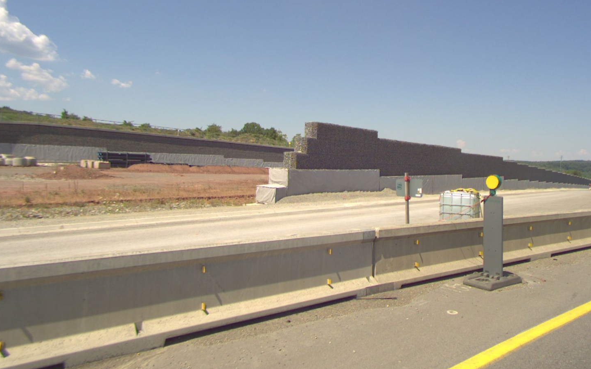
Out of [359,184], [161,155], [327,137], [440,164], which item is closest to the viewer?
[327,137]

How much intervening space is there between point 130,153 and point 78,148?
6.75 m

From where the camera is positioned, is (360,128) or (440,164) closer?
(360,128)

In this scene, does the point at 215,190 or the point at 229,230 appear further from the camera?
the point at 215,190

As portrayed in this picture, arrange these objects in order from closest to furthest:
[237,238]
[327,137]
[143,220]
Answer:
[237,238]
[143,220]
[327,137]

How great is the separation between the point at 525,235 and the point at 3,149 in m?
56.7

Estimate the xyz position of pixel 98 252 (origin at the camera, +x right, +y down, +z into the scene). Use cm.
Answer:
(-376, 124, 805)

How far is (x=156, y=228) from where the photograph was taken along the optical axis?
1110 centimetres

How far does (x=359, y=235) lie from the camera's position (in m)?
10.7

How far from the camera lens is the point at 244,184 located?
124ft

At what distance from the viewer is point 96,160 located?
49.8 meters

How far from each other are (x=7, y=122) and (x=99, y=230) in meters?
49.1

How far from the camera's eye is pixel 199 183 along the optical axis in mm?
37443

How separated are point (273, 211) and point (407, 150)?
2304 centimetres

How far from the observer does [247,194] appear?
100 ft

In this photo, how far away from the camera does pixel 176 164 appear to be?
56.7 metres

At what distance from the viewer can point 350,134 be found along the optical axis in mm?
29264

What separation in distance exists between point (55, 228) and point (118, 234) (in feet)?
7.48

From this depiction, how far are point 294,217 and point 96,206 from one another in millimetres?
9696

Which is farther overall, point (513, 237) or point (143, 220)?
point (143, 220)

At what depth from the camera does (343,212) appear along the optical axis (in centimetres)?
1633

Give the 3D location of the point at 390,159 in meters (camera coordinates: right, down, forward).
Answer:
(8.11, -2.05, 34.04)

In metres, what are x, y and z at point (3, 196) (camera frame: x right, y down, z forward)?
(-14.96, 0.56, 21.81)
